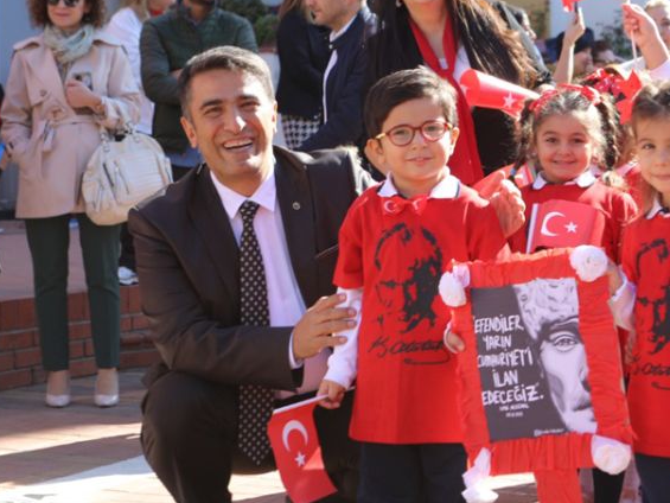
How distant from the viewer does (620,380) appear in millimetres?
3576

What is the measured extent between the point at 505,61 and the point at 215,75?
4.63 feet

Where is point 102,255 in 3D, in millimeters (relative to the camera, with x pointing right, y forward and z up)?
(-1119, 7024, -19)

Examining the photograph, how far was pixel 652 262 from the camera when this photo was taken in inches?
142

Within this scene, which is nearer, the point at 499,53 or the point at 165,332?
the point at 165,332

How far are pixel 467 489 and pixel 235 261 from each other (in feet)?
3.52

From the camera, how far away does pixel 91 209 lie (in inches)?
268

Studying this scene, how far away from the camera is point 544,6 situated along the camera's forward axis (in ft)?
74.1

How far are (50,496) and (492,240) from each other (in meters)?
2.38

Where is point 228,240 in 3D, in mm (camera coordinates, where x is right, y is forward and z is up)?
(-314, 4261, 34)

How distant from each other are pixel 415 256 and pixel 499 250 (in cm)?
25

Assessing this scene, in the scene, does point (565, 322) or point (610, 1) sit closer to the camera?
point (565, 322)

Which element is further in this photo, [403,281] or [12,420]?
[12,420]

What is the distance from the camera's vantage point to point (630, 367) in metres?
3.68

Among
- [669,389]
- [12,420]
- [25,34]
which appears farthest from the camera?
[25,34]

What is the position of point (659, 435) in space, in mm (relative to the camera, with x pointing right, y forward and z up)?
(822, 3554, -469)

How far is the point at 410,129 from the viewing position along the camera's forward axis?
392 cm

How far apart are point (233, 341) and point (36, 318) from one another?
3758 millimetres

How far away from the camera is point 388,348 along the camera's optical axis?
3.82 m

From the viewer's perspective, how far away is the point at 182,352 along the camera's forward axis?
4.13 meters

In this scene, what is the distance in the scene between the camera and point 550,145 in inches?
171

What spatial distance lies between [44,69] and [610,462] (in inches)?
172

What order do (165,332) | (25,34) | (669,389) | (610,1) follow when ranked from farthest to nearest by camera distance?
(610,1), (25,34), (165,332), (669,389)
